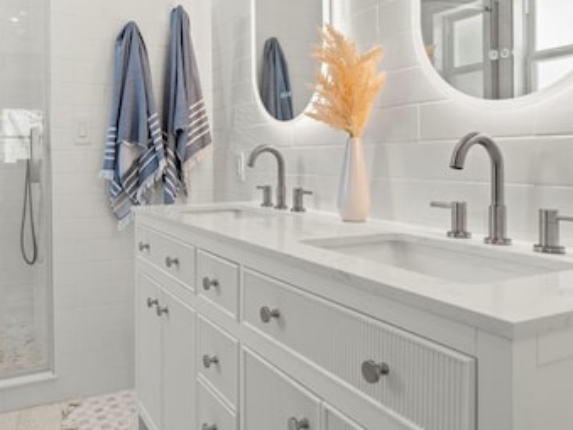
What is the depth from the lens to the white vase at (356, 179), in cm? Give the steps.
Opposite edges: (354, 137), (353, 222)
Actual size across the line of sight ≈ 24.8 cm
Size in the image = √((354 - 353)² + (222 - 137)²) = 85 px
Focal length ≈ 520 px
Depth = focal length × actual size / size in the image = 520 × 24.8 / 85 = 151.7 cm
